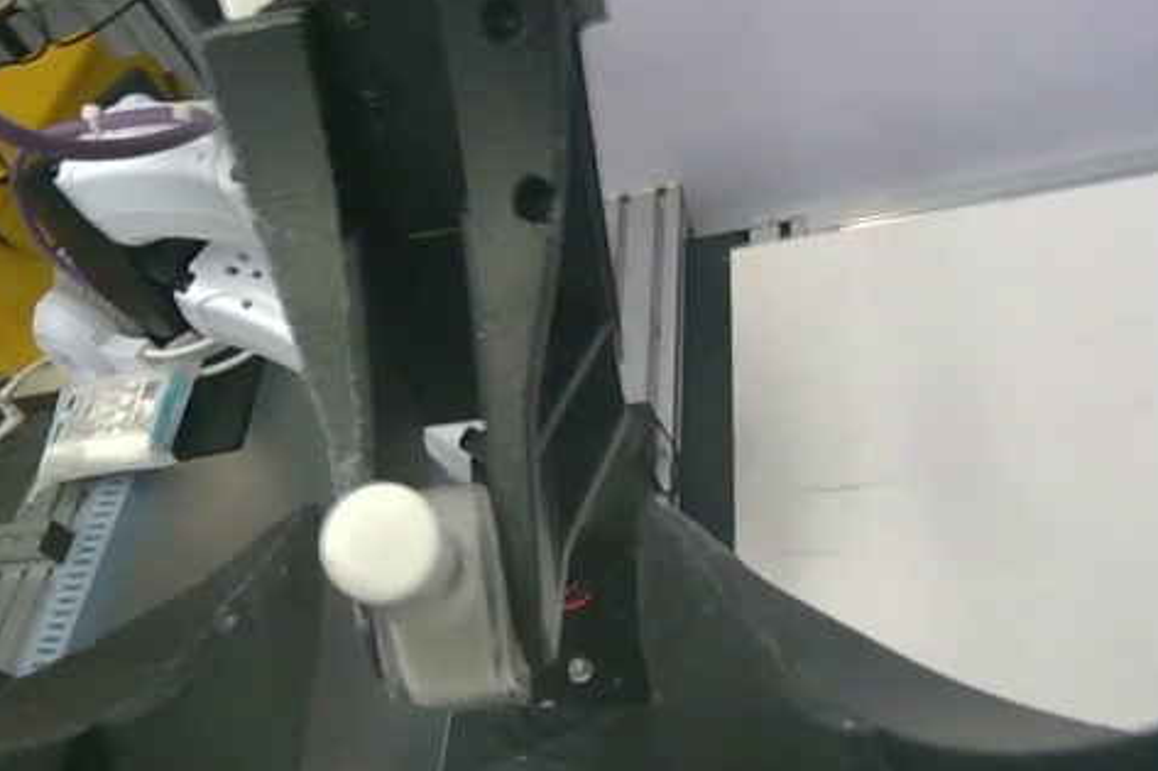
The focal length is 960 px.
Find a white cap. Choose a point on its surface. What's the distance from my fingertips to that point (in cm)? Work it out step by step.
Where the fingertips would meet: pixel (481, 529), depth ≈ 14.9 cm
White cap: pixel (385, 551), depth ≈ 14.3 cm
Ahead = object depth − fingertip depth = 14.3 − 14.9 = -0.6 cm
Right of the fingertips ≈ -1.4 cm
Down from the fingertips ≈ 0.3 cm
Total distance = √(ahead² + right² + down²) = √((-0.6)² + (-1.4)² + 0.3²) = 1.6 cm
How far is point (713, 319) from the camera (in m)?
0.665
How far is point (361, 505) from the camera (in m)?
0.145
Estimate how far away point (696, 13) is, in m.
0.628
